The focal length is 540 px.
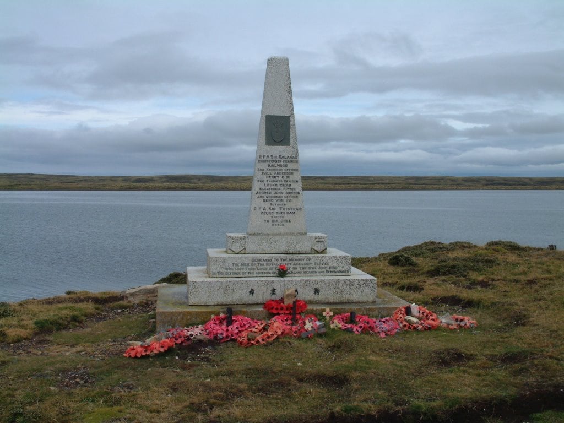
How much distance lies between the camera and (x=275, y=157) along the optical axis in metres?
10.2

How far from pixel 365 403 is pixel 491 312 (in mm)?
5048

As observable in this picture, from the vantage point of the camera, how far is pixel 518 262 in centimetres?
1453

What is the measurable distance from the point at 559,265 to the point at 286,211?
7.76 metres

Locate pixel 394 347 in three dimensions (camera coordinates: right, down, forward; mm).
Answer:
(1555, 1884, 7469)

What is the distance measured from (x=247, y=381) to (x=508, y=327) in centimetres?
457

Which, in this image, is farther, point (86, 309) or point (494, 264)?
point (494, 264)

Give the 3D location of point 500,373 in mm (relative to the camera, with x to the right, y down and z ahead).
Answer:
(2548, 1893, 6281)

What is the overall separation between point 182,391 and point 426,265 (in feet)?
34.0

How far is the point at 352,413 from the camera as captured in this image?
5.24 meters

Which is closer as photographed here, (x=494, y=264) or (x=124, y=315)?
(x=124, y=315)

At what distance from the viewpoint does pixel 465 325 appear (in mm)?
8617

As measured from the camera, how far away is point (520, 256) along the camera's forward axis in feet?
52.5

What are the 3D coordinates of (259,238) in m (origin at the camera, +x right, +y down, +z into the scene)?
(-0.41, 0.49, 9.94)

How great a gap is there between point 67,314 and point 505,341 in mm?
7755

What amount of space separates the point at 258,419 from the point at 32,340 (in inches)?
211

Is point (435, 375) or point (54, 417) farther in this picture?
point (435, 375)

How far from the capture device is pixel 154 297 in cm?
1211

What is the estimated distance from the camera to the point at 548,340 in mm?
7453

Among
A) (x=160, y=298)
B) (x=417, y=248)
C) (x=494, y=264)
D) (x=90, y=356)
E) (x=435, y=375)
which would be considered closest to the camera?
(x=435, y=375)

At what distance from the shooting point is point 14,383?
6324 mm

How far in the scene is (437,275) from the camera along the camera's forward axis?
45.2 feet

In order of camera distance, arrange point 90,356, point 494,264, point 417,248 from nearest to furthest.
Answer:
1. point 90,356
2. point 494,264
3. point 417,248
